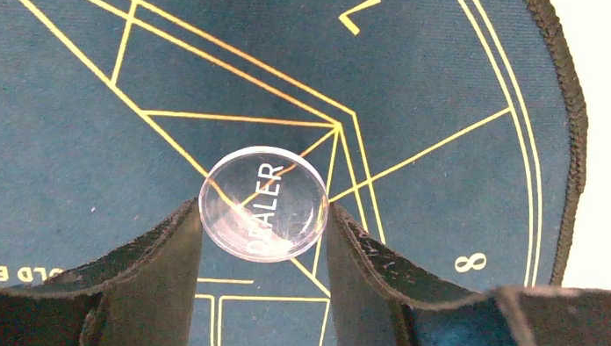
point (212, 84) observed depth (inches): 6
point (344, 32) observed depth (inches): 6
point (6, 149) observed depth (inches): 6
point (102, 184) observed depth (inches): 6
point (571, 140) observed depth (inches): 7
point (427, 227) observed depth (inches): 8
